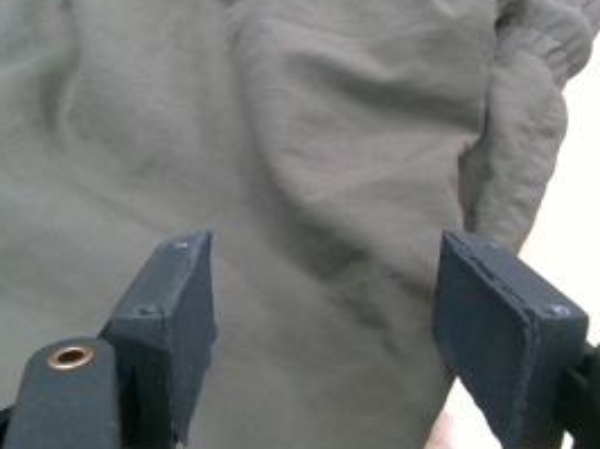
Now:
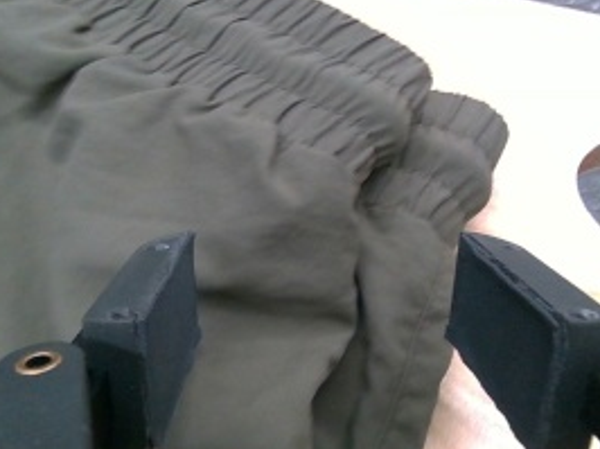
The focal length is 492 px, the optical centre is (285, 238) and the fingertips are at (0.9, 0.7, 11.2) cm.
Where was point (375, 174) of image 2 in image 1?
[501, 21]
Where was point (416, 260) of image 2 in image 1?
[534, 84]
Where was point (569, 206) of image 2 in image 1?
out of view
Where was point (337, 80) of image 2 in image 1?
out of view
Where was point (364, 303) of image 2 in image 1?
[490, 113]
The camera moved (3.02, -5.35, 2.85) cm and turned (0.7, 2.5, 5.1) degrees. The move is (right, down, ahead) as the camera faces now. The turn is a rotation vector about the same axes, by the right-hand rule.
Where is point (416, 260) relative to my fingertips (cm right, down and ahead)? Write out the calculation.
Match in image 1: (534, 84)
Lens distortion: small
Corrected for the turn = (534, 84) rotated by (-0.7, -2.5, -5.1) degrees = (493, 74)
Parallax in y = 74 - 260 = -186 px
Pixels from centre = 74 - 238 = -164 px
Depth = (focal length * move down - pixels from centre * move ahead) / parallax = (492 * (-5.35) - (-164) * 2.85) / (-186) = (-2632.2 - (-467.4)) / (-186) = -2164.8 / (-186) = 11.6 cm
Right of the camera = (x - centre x) * depth / focal length = (416 - 285) * 11.6 / 492 = 3.1 cm
Down from the camera = (y - centre y) * depth / focal length = (260 - 238) * 11.6 / 492 = 0.5 cm
From the fingertips = (right, down, depth) - fingertips = (3.1, 0.5, 11.6) - (0.9, 0.7, 11.2) = (2.2, -0.2, 0.4) cm
Would the fingertips close on that exact spot? maybe
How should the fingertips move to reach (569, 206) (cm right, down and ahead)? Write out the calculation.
Match in image 1: out of view, so can't triangulate
Estimated depth ≈ 15.2 cm
Right of the camera = (x - centre x) * depth / focal length = (569 - 285) * 15.2 / 492 = 8.8 cm
Down from the camera = (y - centre y) * depth / focal length = (206 - 238) * 15.2 / 492 = -1.0 cm
From the fingertips = (right, down, depth) - fingertips = (8.8, -1.0, 15.2) - (0.9, 0.7, 11.2) = (7.9, -1.7, 4.0) cm
Would the fingertips close on that exact spot? no
